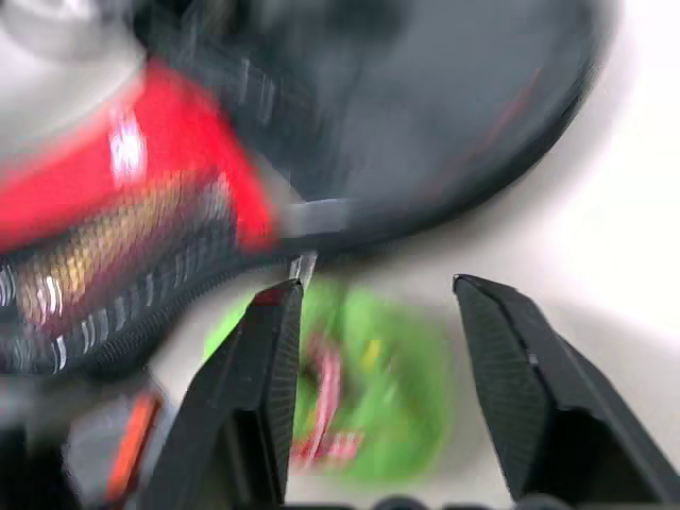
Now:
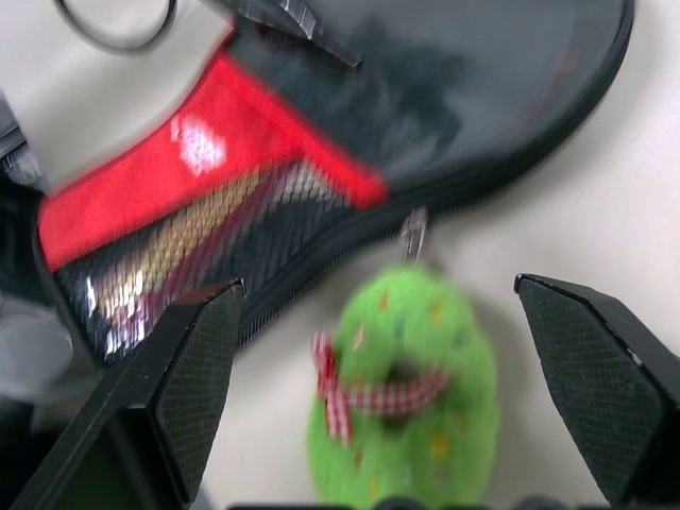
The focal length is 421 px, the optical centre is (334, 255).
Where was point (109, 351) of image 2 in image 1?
hidden
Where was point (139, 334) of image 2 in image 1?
hidden
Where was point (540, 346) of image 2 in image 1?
on the gripper
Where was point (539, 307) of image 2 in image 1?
on the gripper
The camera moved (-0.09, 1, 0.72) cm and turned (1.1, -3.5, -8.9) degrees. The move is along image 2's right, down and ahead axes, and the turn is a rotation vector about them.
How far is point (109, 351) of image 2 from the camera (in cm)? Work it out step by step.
Same point in image 1: hidden, so can't triangulate
Estimated depth: about 15.9 cm
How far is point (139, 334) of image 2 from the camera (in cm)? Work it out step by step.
Same point in image 1: hidden, so can't triangulate
Estimated depth: about 15.7 cm
